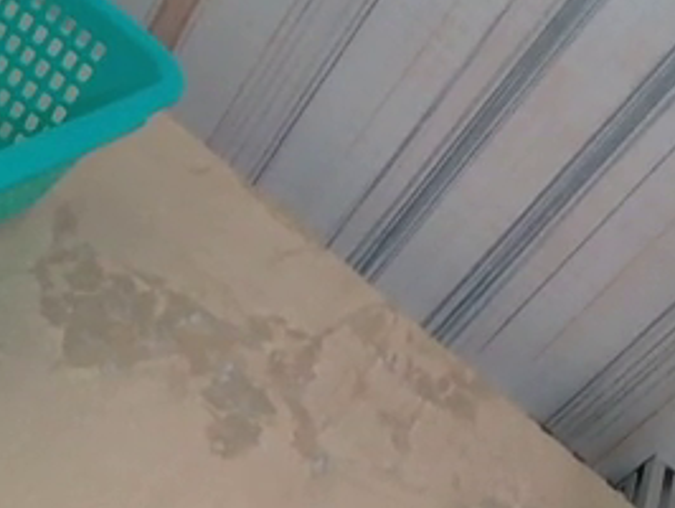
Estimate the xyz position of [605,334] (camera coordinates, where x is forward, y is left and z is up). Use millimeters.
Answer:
(703, -188, -57)

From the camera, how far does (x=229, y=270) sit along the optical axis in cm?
59.4

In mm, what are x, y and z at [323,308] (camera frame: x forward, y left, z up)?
(621, 9, -35)

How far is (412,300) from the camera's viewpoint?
74.7 centimetres

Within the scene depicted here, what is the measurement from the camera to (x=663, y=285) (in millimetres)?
677

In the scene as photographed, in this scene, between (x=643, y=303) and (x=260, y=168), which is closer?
(x=643, y=303)

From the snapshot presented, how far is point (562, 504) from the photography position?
2.021 ft

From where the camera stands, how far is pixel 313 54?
0.708 meters

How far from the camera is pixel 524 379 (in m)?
0.738

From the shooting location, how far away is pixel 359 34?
691 millimetres

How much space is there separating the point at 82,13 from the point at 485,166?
30.2 cm

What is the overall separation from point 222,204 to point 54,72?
15.4 cm

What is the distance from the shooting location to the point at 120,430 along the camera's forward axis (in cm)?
45.7

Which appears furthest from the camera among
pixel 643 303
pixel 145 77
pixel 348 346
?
pixel 643 303

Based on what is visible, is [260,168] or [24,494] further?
[260,168]

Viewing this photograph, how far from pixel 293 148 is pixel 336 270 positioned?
12.2cm

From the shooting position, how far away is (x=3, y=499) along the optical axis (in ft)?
1.294

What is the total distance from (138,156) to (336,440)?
0.736ft

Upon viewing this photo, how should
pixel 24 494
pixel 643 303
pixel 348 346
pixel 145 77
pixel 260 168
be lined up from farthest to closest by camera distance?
pixel 260 168 > pixel 643 303 > pixel 348 346 > pixel 145 77 > pixel 24 494

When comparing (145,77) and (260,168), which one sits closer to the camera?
(145,77)

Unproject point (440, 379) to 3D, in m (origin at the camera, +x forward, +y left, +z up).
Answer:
(0.637, -0.065, -0.081)

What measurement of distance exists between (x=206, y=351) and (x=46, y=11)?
0.647ft

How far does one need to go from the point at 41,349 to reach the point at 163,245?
0.128 meters
